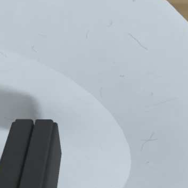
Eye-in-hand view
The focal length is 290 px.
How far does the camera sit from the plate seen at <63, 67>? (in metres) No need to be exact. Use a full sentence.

The z-distance from the camera to the plate seen at <63, 67> is 0.11 metres.

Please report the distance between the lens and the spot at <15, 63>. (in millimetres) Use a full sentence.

In camera coordinates, the spot at <15, 63> has a depth of 110 millimetres.

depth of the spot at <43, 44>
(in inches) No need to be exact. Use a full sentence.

The distance between the lens and the spot at <43, 44> is 4 inches.

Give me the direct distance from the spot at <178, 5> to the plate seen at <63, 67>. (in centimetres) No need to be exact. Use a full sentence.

The 3D distance between the spot at <178, 5> and the plate seen at <63, 67> comes to 5 centimetres.

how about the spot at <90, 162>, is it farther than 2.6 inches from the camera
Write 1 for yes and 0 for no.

1

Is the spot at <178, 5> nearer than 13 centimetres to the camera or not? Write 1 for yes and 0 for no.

1

